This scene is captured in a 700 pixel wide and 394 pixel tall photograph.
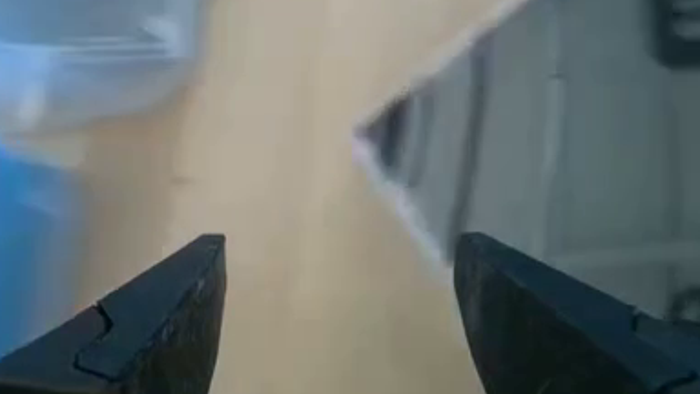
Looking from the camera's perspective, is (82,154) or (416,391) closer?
(416,391)

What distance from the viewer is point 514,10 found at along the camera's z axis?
156 mm

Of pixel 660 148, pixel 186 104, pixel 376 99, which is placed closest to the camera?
pixel 660 148

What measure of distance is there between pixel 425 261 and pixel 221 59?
97 mm

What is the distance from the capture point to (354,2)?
0.177 metres

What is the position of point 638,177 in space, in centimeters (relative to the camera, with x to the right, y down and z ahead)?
(6.1, -0.4, 13.6)

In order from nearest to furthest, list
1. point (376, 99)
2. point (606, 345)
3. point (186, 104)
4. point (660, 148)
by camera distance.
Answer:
point (606, 345)
point (660, 148)
point (376, 99)
point (186, 104)

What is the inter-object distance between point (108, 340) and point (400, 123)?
0.111 m

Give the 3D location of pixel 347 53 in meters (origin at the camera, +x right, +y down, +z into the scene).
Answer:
(-0.001, -0.042, 0.173)

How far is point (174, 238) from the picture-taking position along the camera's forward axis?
0.182 meters

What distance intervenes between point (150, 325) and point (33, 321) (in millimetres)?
135

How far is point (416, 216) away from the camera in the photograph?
6.02 inches

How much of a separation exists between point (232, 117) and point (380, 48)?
51 millimetres

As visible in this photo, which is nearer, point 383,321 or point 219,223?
point 383,321

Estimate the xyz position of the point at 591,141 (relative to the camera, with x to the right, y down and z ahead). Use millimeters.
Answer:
(54, -13, 141)

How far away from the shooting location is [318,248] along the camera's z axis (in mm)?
162

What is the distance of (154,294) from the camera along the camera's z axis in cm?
7.7

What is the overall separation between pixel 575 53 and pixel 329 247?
7.7 cm

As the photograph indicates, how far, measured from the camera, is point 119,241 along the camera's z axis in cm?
19.0

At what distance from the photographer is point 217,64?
0.193m

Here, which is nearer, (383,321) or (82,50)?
(383,321)

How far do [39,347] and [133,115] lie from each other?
0.503ft

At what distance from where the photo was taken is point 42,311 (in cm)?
18.1
